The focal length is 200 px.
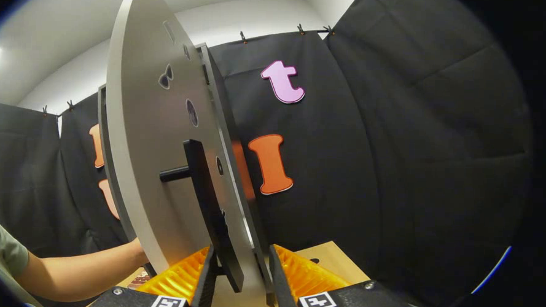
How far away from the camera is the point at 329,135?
766 millimetres

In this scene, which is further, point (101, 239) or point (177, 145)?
point (101, 239)

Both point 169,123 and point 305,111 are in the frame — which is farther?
point 305,111

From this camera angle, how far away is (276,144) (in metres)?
0.743

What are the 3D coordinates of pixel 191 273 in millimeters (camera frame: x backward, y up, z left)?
(-81, -74, 41)

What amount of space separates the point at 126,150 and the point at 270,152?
657 millimetres

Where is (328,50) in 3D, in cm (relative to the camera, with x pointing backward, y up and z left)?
(-80.6, 56.0, -28.9)

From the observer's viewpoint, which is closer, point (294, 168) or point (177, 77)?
point (177, 77)

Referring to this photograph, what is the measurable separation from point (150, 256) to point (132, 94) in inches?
4.70

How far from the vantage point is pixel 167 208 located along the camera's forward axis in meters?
0.112

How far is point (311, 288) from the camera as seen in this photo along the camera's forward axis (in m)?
0.074

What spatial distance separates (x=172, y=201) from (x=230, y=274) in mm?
73

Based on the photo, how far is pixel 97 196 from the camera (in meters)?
0.538

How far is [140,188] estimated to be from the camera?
0.089m

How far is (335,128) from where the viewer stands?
77.1 cm

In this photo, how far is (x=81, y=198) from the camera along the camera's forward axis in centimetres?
50.9

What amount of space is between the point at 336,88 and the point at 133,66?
2.693 ft

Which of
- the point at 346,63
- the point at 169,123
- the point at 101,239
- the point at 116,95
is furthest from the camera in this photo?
the point at 346,63

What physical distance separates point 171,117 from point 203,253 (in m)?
0.134

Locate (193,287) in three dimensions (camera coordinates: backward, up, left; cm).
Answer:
(-6.7, -7.3, 3.5)

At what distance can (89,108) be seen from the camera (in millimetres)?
597

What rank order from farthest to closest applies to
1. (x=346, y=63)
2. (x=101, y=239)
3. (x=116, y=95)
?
1. (x=346, y=63)
2. (x=101, y=239)
3. (x=116, y=95)

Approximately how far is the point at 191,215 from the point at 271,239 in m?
0.668
